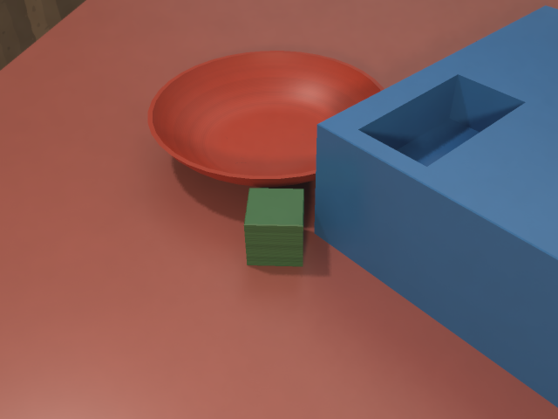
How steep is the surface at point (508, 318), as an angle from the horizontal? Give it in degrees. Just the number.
90

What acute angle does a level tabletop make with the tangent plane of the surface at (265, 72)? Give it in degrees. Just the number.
47

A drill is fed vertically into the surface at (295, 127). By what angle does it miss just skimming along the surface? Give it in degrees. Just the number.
90

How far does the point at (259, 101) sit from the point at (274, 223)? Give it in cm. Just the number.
16.3

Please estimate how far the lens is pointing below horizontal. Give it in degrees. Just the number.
41

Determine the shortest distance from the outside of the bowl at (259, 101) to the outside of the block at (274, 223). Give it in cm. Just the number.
0.6

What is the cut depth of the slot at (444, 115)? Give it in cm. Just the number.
2.8

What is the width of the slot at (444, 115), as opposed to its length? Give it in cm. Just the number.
4.1

